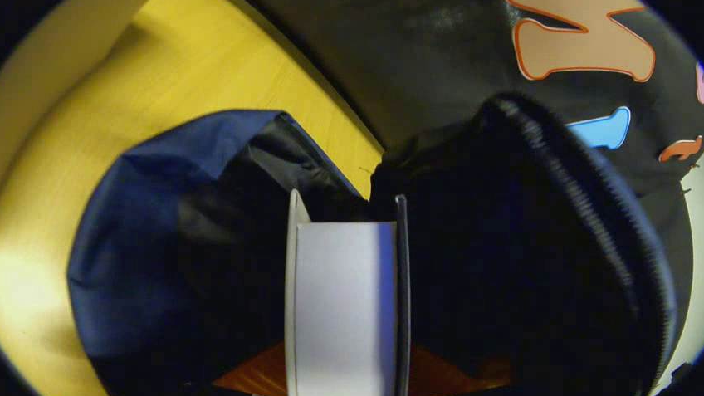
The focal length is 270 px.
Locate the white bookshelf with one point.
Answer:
(93, 22)

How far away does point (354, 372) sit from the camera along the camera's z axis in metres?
0.06

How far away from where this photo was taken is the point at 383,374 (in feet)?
0.19

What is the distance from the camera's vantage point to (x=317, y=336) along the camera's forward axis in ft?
0.20

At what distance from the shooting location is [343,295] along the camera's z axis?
68 millimetres

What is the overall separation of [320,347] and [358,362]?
0.46 inches

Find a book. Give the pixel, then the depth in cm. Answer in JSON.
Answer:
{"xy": [344, 329], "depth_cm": 6.3}

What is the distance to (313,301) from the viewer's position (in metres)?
0.07

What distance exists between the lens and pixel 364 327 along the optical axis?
64 millimetres

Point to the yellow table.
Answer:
(209, 55)

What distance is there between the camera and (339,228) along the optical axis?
0.250 feet

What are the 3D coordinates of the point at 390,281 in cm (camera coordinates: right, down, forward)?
(1.1, 2.6, 6.9)

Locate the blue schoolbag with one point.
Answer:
(139, 246)

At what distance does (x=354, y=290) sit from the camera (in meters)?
0.07

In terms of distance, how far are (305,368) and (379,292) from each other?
0.03m

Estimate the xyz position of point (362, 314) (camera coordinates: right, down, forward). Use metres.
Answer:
(0.003, 0.035, 0.065)

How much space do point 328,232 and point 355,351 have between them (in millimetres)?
39
